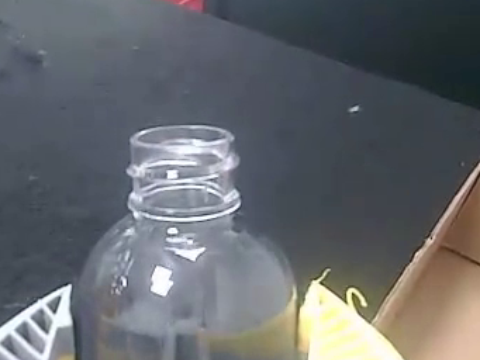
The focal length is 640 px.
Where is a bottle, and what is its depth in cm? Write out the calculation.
Pixel: (179, 288)
Endpoints: (77, 343), (294, 338)
Span in pixels = √((294 − 77)² + (343 − 338)²) = 217 px
Actual span ≈ 4.0 cm
Depth = focal length × actual span ÷ span in pixels = 640 × 4.0 ÷ 217 = 11.8 cm
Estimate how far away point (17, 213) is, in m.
0.30
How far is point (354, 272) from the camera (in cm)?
29.2
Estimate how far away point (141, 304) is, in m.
0.11
